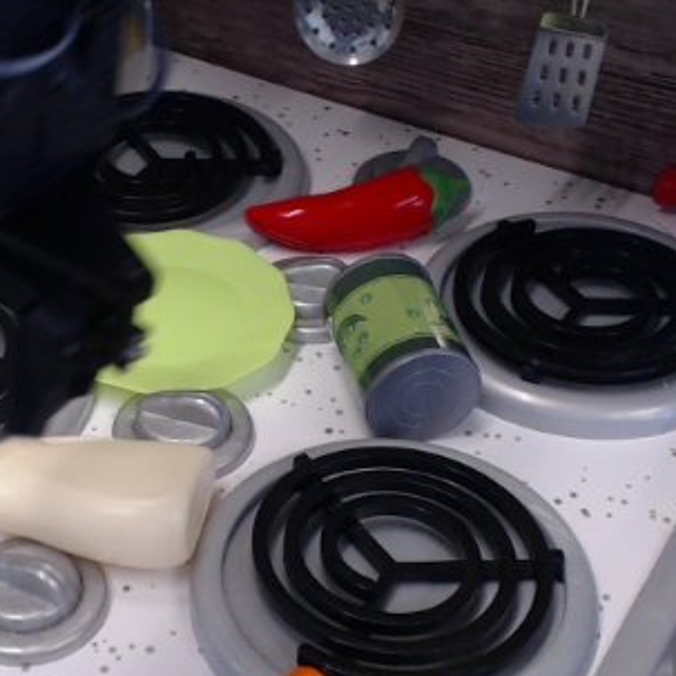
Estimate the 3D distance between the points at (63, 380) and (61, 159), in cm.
5.3
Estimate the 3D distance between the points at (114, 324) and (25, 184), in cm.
3.8
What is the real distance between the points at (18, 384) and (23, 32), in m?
0.09
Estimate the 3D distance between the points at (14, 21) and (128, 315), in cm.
7.3
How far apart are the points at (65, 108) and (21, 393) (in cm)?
7.3
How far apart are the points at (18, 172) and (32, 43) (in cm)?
3.5
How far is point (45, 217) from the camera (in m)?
0.32
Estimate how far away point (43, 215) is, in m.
0.32
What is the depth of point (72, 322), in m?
0.32
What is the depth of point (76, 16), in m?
0.29
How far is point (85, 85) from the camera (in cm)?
31.2
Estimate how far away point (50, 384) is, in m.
0.33
